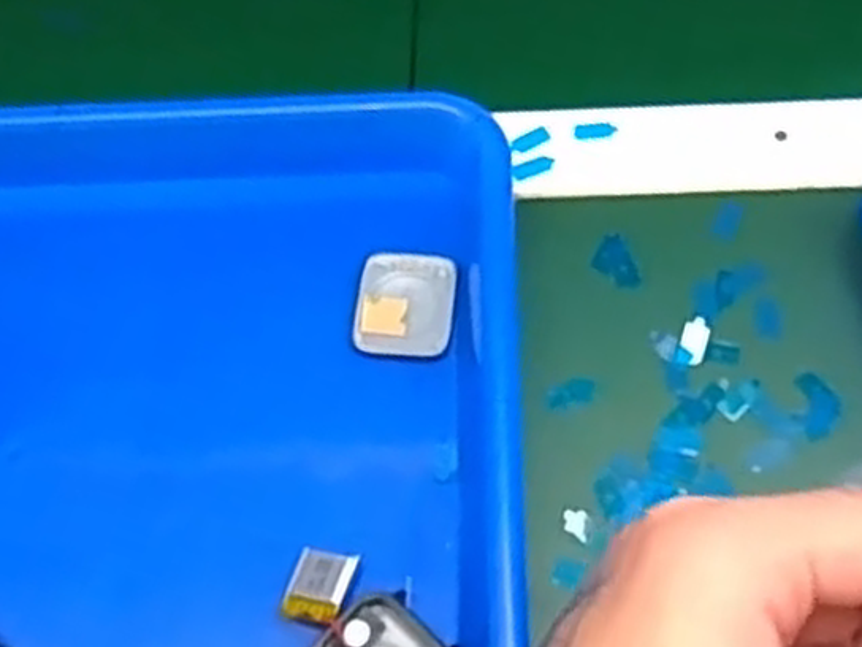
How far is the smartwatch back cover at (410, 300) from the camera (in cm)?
41.3
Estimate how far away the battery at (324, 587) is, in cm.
34.8
